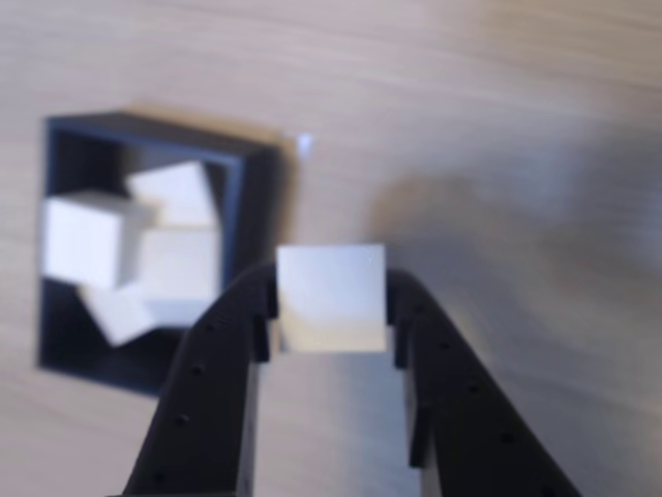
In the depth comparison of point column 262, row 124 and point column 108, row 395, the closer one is point column 262, row 124.
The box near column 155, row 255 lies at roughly 7 in from the camera.
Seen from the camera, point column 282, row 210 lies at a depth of 7 in.
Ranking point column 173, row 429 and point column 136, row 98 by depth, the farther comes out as point column 136, row 98.
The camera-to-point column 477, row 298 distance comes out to 7 in.
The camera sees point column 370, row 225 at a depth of 7 in.
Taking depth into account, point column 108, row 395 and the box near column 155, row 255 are 4 in apart.
